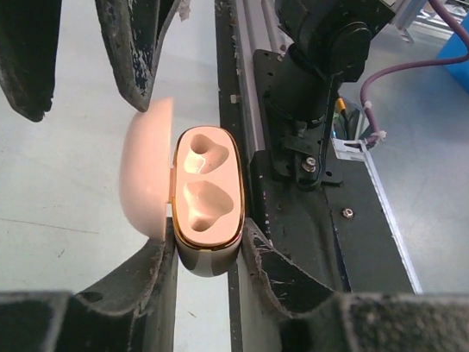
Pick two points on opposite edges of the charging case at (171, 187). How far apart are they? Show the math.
Actual span ≈ 3.8 cm
Edges: (119, 187), (242, 187)
Span in the image = 242 - 119 = 123 px
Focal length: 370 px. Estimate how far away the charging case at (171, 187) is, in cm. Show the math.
Distance from the camera = focal length × actual span / span in the image = 370 × 3.8 / 123 = 11.4 cm
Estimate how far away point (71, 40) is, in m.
0.387
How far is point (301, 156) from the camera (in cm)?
33.9
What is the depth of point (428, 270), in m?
0.313
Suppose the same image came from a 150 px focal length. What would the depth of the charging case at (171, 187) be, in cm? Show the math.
Distance from the camera = focal length × actual span / span in the image = 150 × 3.8 / 123 = 4.6 cm
